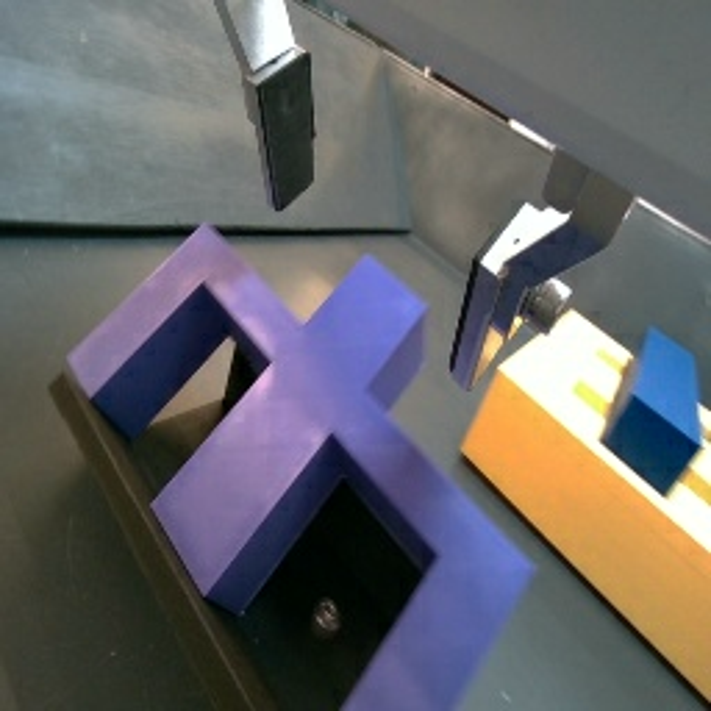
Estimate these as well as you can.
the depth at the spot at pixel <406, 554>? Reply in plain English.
156mm from the camera.
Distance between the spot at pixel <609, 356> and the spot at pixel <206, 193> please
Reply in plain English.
About 358mm, straight-line.
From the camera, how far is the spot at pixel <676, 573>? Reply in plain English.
That's 215mm.
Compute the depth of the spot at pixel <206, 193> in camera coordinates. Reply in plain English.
351mm.
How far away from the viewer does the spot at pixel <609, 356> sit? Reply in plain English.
Roughly 375mm.
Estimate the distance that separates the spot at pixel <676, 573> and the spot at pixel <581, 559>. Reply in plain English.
I get 42mm.
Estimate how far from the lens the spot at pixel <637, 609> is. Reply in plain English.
Looks like 227mm.
